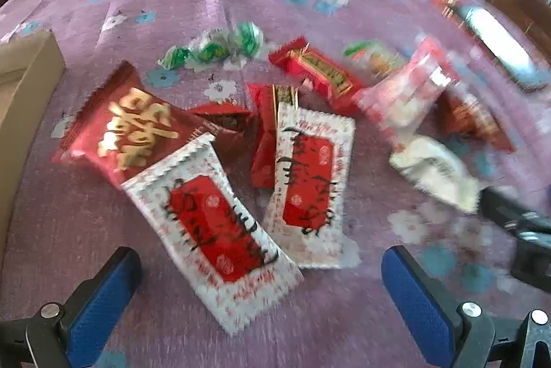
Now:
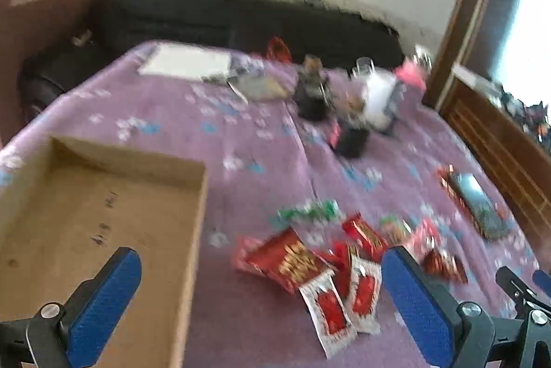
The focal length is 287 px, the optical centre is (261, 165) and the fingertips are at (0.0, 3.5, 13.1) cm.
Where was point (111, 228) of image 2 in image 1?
out of view
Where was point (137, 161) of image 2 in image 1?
out of view
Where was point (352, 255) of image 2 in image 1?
[282, 104]
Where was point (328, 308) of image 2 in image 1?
[202, 224]
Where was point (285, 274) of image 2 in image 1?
[108, 157]
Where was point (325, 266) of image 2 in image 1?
[200, 130]
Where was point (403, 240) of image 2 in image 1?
[390, 72]
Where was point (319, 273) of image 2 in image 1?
[183, 144]
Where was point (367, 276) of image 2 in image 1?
[315, 140]
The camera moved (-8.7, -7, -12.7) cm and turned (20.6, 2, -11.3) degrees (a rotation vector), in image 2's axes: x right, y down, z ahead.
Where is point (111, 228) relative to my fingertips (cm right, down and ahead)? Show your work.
Same point in image 1: out of view, so can't triangulate
Depth: about 25.0 cm
Right of the camera: about -14.7 cm
Down from the camera: about 6.2 cm
Offset = (right, down, depth) - fingertips = (-14.7, 6.2, 25.0) - (0.0, 3.5, 13.1) = (-14.7, 2.7, 11.9) cm
Between the fingers? no
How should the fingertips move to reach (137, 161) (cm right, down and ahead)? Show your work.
Same point in image 1: out of view, so can't triangulate
Depth: about 30.5 cm
Right of the camera: about -14.1 cm
Down from the camera: about -0.5 cm
Offset = (right, down, depth) - fingertips = (-14.1, -0.5, 30.5) - (0.0, 3.5, 13.1) = (-14.1, -4.0, 17.4) cm
Between the fingers? no
